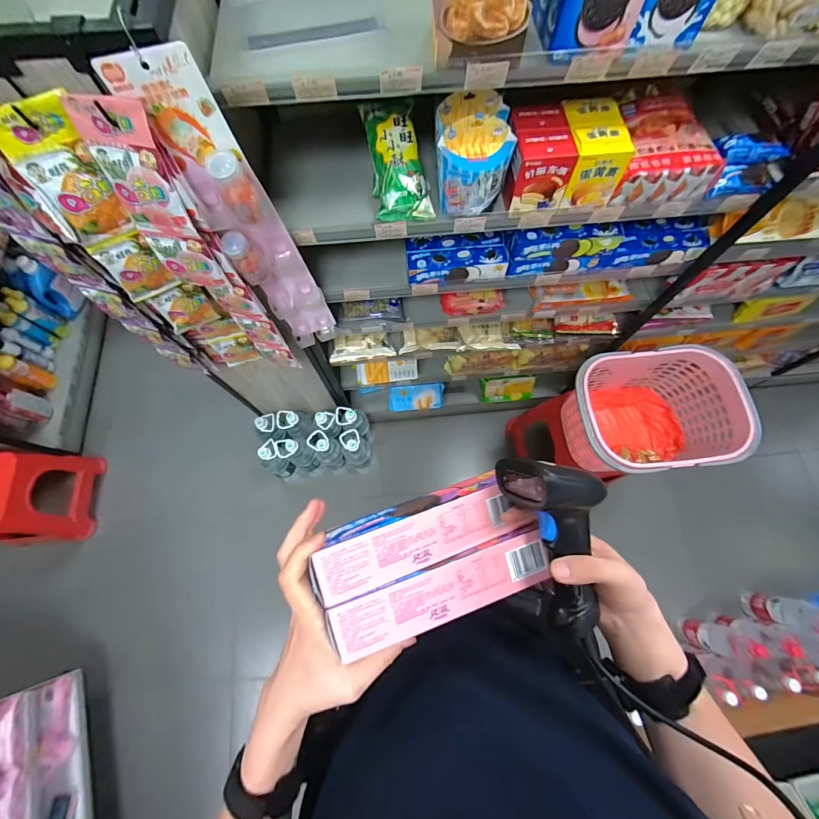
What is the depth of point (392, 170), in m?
0.602
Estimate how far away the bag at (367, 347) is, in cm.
108.3
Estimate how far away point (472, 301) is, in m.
0.913
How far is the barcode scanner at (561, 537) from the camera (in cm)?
33.0
